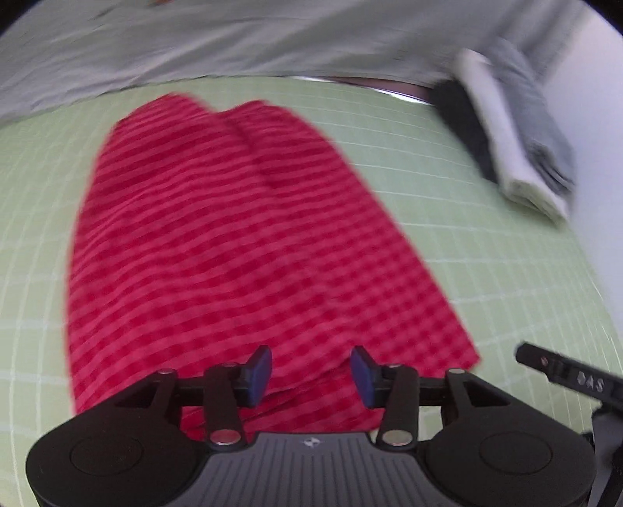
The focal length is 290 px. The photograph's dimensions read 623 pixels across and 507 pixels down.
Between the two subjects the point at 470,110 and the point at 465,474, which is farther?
the point at 470,110

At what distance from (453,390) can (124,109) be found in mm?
607

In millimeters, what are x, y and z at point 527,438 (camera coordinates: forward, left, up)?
(45, -50, -39)

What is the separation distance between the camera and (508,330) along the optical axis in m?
0.332

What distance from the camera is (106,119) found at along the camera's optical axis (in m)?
0.370

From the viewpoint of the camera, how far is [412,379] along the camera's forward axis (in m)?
0.088

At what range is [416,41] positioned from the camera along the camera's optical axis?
410mm

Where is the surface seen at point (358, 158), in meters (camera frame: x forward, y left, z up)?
(0.427, -0.067, 0.177)

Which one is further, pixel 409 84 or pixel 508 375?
pixel 409 84

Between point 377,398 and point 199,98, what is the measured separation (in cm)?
55.7

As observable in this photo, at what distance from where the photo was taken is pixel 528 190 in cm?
39.9

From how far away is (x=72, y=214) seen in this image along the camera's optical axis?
0.274 m

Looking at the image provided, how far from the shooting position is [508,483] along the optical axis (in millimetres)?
34

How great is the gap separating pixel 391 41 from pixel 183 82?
0.402 metres

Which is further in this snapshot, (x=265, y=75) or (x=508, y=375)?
(x=265, y=75)

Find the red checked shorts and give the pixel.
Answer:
[249, 249]

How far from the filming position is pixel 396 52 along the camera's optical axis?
1.420 feet

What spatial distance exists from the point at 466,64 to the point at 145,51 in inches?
22.75
